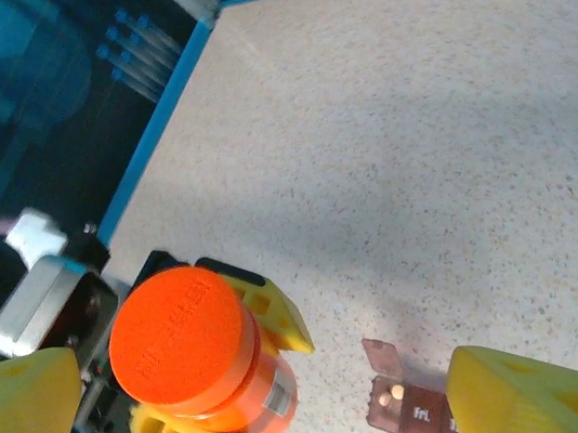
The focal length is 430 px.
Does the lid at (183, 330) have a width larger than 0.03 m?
yes
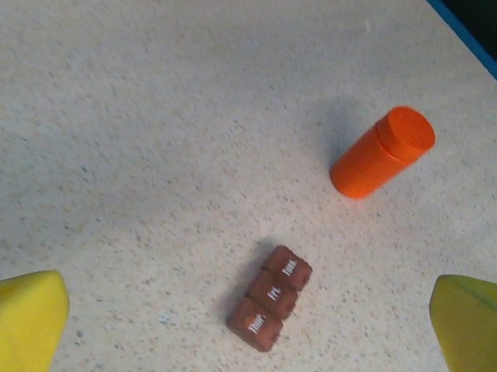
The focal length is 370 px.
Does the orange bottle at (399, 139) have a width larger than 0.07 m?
no
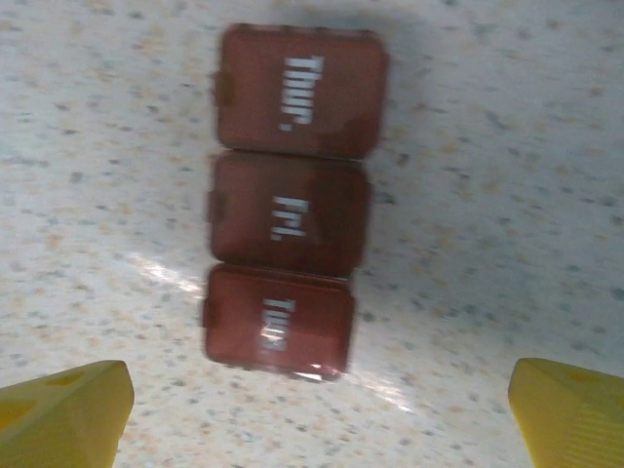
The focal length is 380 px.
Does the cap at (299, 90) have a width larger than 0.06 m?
no
